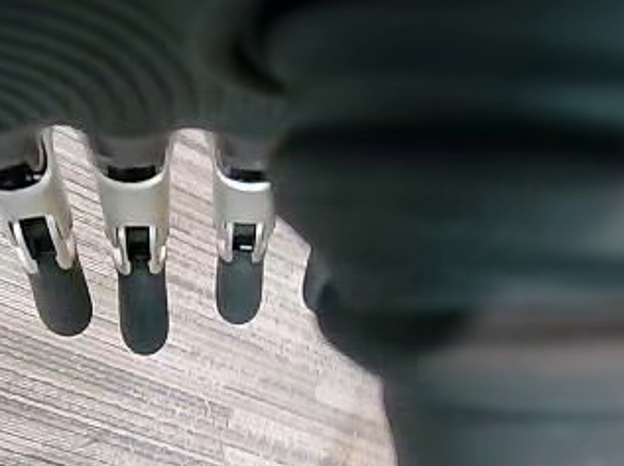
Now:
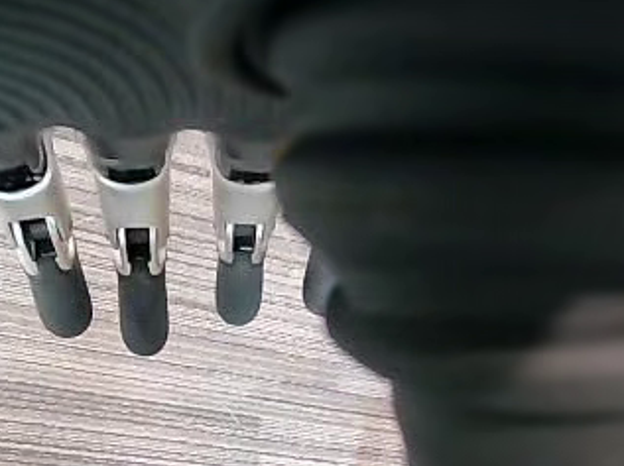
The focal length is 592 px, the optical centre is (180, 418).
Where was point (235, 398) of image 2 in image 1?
[212, 386]
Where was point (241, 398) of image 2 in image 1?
[218, 387]
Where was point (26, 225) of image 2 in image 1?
on the gripper
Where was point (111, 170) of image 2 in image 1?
on the gripper
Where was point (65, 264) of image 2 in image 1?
on the gripper
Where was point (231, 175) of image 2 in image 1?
on the gripper
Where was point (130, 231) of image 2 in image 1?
on the gripper
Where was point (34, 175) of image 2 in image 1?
on the gripper
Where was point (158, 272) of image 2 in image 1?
on the gripper
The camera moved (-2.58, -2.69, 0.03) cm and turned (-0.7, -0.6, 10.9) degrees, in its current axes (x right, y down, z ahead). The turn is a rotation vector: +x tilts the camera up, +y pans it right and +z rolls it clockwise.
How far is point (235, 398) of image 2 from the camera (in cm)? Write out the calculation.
In image 1: (212, 386)
Lens distortion: small
Corrected for the turn = (212, 386) rotated by (0.7, 0.6, -10.9) degrees = (211, 373)
Disparity in y = 373 - 398 = -25 px
Pixels from centre = 373 - 418 = -45 px
Depth = (focal length · move down - pixels from centre · move ahead) / disparity = (592 · (-2.69) - (-45) · 0.03) / (-25) = (-1592.48 - (-1.35)) / (-25) = -1591.13 / (-25) = 63.6 cm
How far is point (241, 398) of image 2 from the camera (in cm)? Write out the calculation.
In image 1: (218, 387)
Lens distortion: small
Corrected for the turn = (218, 387) rotated by (0.7, 0.6, -10.9) degrees = (217, 373)
Disparity in y = 373 - 398 = -25 px
Pixels from centre = 373 - 418 = -45 px
Depth = (focal length · move down - pixels from centre · move ahead) / disparity = (592 · (-2.69) - (-45) · 0.03) / (-25) = (-1592.48 - (-1.35)) / (-25) = -1591.13 / (-25) = 63.6 cm
